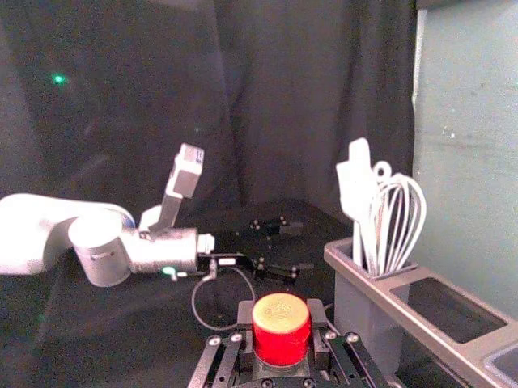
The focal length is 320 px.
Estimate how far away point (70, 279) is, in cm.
58.8
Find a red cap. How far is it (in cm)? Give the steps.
Location: (281, 326)
Endpoints: (281, 293), (281, 366)
Span in pixels = 366 − 293 = 73 px
True span ≈ 3.0 cm
Distance = focal length × true span ÷ span in pixels = 320 × 3.0 ÷ 73 = 13.2 cm
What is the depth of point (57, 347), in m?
0.432
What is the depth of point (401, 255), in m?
0.273
